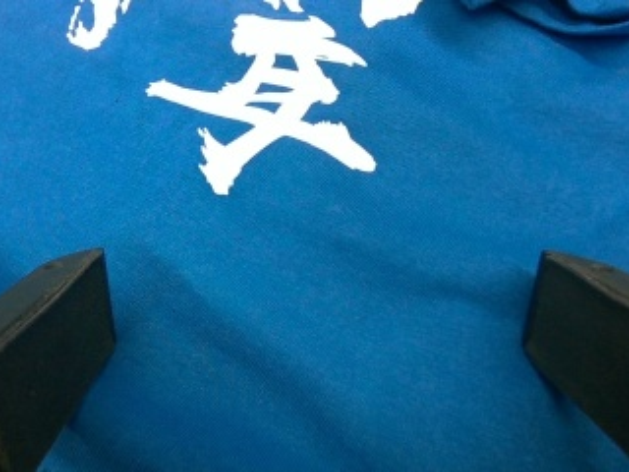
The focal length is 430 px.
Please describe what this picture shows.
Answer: The picture shows a piece of cloth printed with brush-style characters, viewed from above between two dark gripper fingers.
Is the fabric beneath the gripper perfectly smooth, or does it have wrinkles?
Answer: The fabric has some wrinkles and soft folds.
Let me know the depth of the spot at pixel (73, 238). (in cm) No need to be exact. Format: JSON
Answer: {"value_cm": 10}
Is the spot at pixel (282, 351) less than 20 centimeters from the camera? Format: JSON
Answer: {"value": true}
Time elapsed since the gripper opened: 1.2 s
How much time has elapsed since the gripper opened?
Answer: 1.2 seconds
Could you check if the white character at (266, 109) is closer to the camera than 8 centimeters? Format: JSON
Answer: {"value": false}
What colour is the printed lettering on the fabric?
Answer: The printed lettering is white.
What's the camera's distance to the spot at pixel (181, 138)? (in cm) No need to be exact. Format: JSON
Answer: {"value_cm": 11}
